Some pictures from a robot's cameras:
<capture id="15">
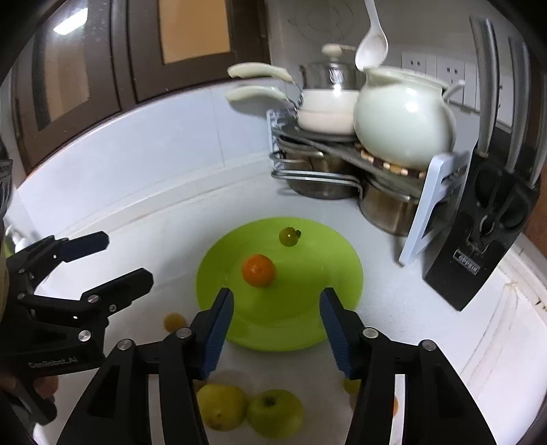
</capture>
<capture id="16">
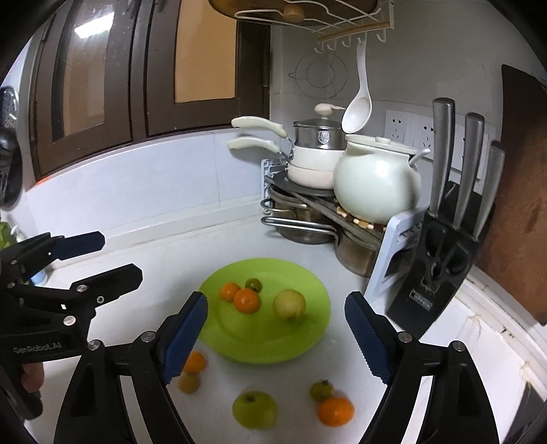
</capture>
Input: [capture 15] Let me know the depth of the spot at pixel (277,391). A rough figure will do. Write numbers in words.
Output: One hundred forty-eight millimetres.
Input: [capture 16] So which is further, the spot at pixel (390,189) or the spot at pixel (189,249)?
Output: The spot at pixel (189,249).
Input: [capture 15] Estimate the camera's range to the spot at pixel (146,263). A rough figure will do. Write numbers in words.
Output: Three hundred twenty-two millimetres.
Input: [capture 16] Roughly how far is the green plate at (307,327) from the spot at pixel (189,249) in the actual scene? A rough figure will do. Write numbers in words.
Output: Three hundred thirty-one millimetres.
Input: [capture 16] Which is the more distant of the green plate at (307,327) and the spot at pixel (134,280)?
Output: The green plate at (307,327).
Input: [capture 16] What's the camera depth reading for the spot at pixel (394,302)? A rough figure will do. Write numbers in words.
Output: Two hundred ninety-three millimetres.
